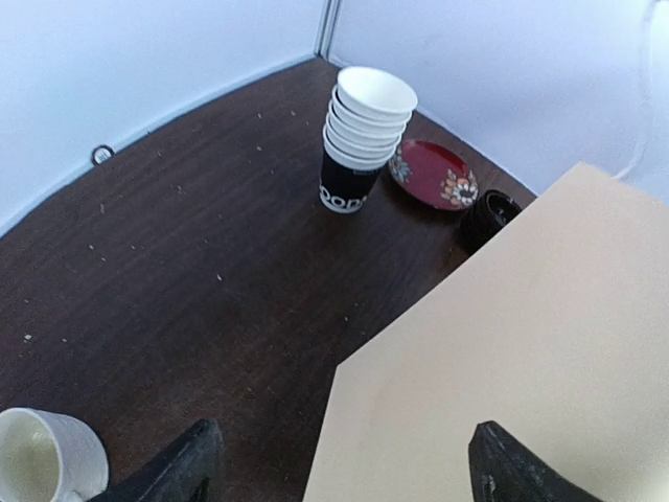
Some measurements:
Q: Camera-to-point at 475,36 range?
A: 54.0 centimetres
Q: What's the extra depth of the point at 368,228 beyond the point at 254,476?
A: 18.3 centimetres
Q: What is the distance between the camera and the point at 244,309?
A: 37.2 centimetres
